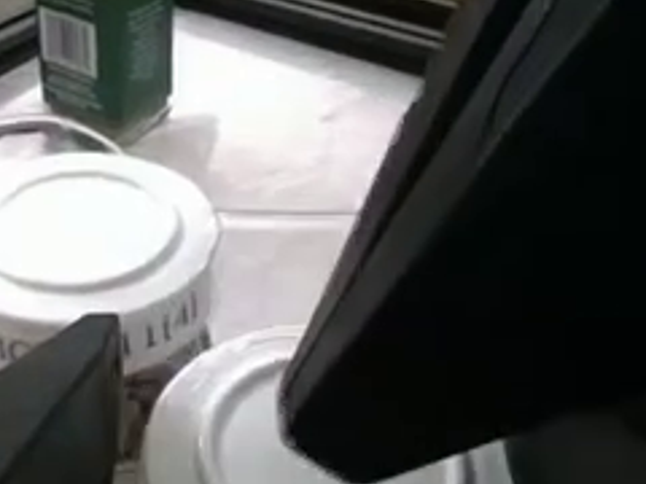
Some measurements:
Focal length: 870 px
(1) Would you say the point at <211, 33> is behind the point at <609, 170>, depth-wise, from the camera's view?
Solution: Yes.
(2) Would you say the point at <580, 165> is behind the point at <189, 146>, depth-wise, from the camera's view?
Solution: No.
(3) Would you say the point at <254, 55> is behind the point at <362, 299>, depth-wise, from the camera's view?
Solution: Yes.
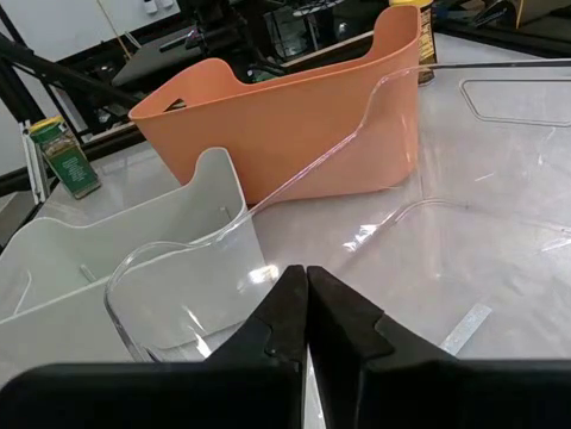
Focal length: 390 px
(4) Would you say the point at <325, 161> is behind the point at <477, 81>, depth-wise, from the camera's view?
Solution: No.
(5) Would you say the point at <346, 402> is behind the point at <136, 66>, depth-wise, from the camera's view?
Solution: No.
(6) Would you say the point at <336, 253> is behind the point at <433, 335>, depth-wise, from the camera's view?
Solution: Yes.
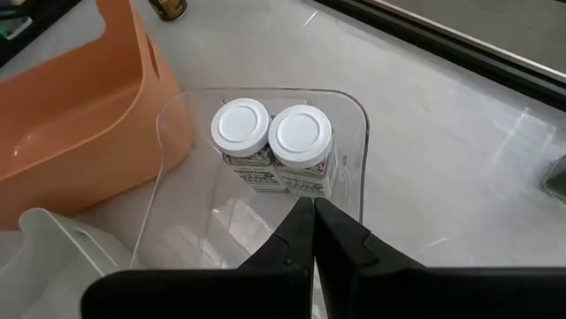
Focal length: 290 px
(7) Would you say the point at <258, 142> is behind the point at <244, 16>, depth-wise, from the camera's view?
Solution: No.
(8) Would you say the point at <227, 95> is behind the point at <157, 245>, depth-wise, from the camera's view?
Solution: Yes.
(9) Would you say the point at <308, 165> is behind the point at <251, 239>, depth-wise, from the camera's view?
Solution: No.
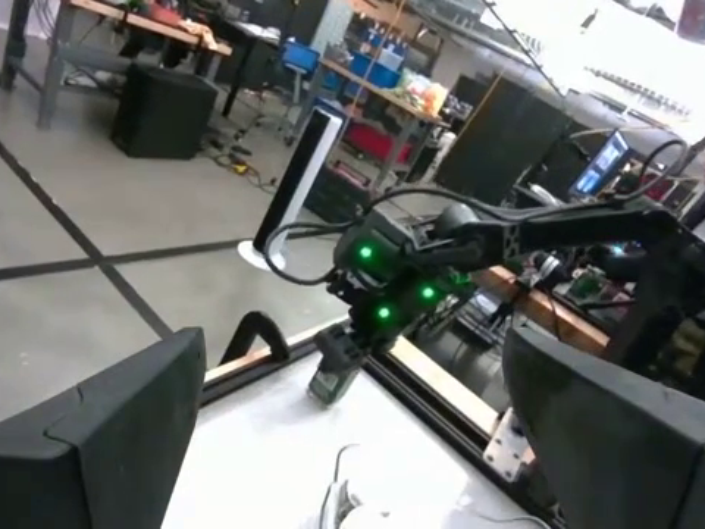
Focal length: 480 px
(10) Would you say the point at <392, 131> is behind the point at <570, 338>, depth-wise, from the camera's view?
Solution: Yes.
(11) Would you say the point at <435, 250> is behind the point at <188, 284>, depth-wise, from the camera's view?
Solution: No.
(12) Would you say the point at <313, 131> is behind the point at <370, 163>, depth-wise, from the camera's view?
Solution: No.
